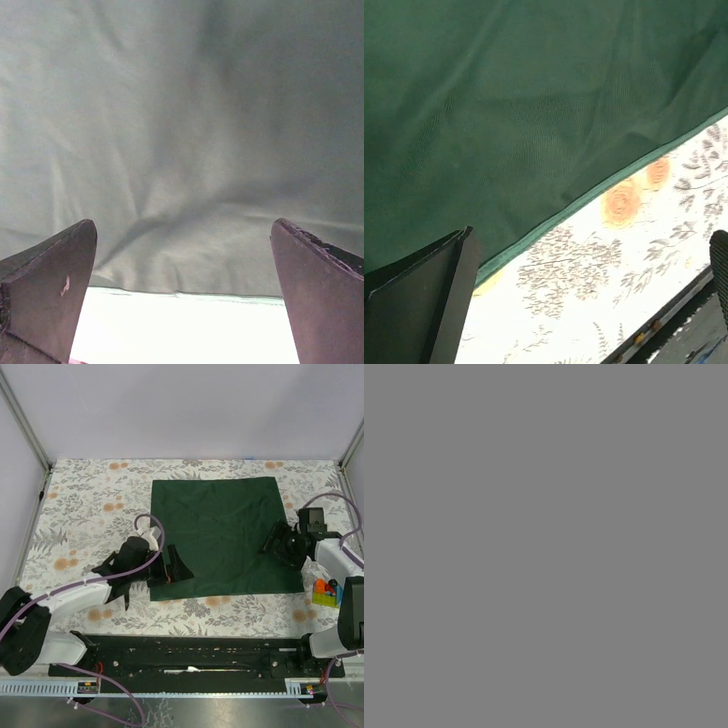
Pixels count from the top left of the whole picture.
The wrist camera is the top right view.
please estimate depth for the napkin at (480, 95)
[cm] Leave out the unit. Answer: 19.3
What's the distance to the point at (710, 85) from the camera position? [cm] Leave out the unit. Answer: 30.8
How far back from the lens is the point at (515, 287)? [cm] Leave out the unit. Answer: 22.4
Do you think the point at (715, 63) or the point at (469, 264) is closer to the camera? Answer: point at (469, 264)
